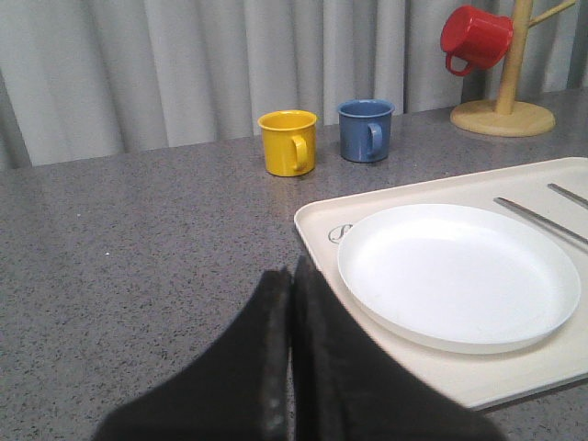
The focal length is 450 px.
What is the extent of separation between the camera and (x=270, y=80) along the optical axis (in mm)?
717

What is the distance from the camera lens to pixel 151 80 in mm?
671

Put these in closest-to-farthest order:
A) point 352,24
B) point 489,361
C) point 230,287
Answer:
point 489,361 → point 230,287 → point 352,24

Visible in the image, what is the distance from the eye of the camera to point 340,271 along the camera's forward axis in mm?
365

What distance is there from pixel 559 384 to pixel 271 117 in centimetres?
44.1

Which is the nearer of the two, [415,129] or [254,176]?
[254,176]

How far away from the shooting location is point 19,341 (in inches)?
13.69

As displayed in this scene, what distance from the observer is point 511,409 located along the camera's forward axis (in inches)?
10.74

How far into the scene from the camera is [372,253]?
41.8cm

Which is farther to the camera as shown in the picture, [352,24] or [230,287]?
[352,24]

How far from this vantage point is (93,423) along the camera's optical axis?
281 millimetres

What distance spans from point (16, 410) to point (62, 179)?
0.39 metres

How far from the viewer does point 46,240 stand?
1.572 ft

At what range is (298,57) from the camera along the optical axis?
28.68 inches

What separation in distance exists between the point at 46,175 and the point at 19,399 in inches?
16.03

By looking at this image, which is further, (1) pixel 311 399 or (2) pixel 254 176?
(2) pixel 254 176

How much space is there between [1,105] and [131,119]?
0.17 metres

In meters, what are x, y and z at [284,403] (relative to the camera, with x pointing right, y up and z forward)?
(-0.002, -0.030, 0.067)

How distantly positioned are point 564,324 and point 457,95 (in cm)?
56.4

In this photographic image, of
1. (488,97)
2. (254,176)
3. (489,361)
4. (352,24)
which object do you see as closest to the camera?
(489,361)

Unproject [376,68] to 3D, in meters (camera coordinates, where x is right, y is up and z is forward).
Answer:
(0.138, 0.223, 0.765)

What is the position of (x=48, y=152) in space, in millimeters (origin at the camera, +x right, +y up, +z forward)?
(-363, 69, 669)

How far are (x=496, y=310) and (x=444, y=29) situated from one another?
480 mm
